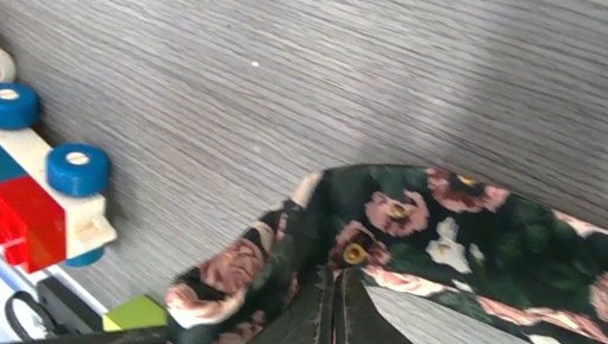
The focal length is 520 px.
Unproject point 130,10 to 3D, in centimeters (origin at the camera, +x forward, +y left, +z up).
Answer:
(21.5, 6.8, 6.3)

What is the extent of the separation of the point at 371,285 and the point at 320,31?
0.257 feet

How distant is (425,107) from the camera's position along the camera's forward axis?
14.2 centimetres

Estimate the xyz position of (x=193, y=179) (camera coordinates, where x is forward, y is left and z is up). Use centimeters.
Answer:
(22.1, 4.6, -0.3)

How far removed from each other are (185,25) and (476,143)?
11.8 centimetres

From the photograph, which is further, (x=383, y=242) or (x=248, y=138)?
(x=248, y=138)

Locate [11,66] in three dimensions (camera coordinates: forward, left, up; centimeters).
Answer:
(29.0, 15.4, 5.5)

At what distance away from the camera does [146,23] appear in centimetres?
21.1

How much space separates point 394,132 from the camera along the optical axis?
5.92 inches

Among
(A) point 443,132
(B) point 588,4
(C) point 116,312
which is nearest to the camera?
(B) point 588,4

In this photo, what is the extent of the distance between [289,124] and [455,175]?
6.5cm

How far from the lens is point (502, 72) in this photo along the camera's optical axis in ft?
0.411

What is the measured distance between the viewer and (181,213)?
0.233 m

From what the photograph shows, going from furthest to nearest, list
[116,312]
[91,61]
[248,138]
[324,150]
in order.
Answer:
[116,312] > [91,61] > [248,138] > [324,150]

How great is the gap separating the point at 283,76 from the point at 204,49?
0.126ft

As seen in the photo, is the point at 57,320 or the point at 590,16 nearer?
the point at 590,16

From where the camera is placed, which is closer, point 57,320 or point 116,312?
point 116,312

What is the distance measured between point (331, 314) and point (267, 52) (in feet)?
0.325

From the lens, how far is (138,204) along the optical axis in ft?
0.838

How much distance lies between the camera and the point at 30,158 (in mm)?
265

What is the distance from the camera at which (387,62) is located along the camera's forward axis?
14.6 cm

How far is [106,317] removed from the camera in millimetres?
270

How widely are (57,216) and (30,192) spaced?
0.018 m
